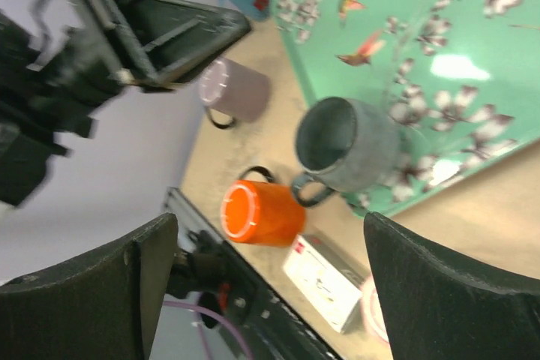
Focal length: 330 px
[INFO] TCP to the grey-blue mug @ (350, 157) along tool axis: 5 in
[INFO] the orange mug @ (262, 211) left/right of gripper: Left
[INFO] fingertip-to-tray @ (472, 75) distance: 11 in
[INFO] gripper advance to level with the orange mug @ (262, 211): 6 in
[INFO] lateral correction for the grey-blue mug @ (350, 157): Right
